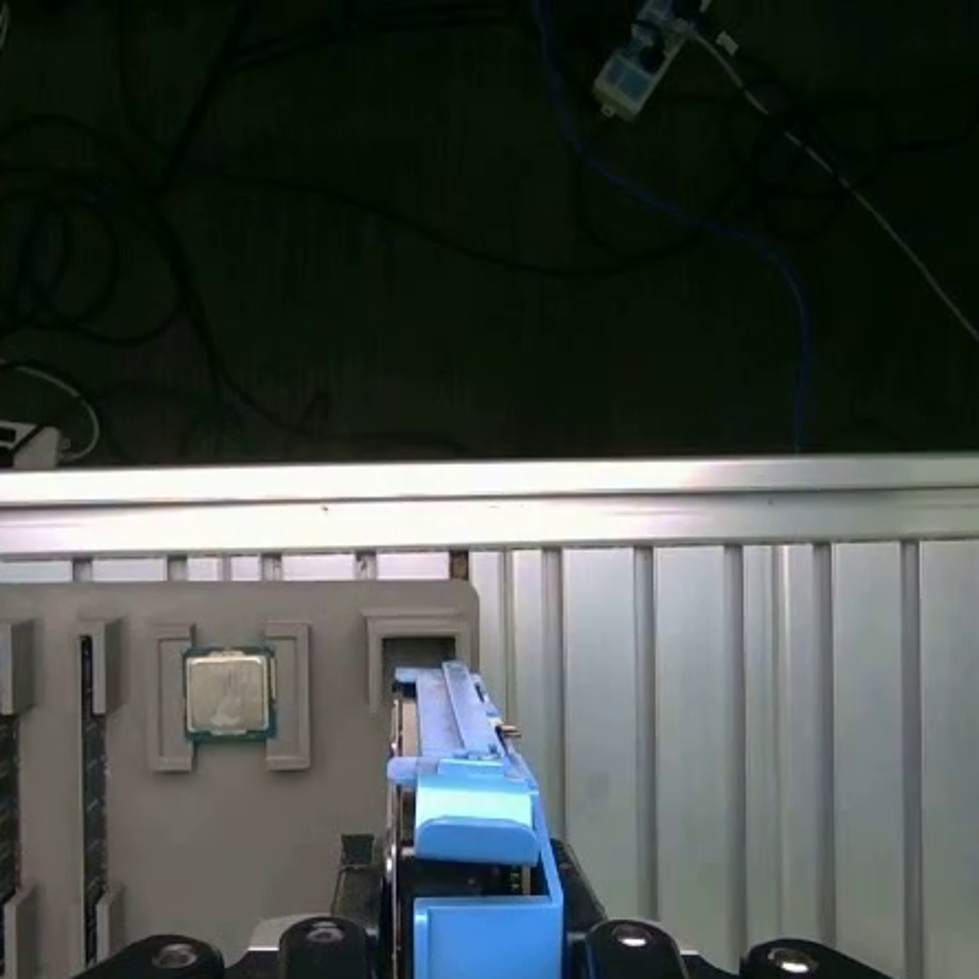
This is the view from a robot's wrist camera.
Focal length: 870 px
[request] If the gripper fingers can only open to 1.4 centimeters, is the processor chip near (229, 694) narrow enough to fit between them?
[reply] no
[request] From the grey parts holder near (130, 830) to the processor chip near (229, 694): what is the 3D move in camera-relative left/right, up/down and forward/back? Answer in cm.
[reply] 4.3 centimeters to the right, 5.8 centimeters up, 1.0 centimeters back
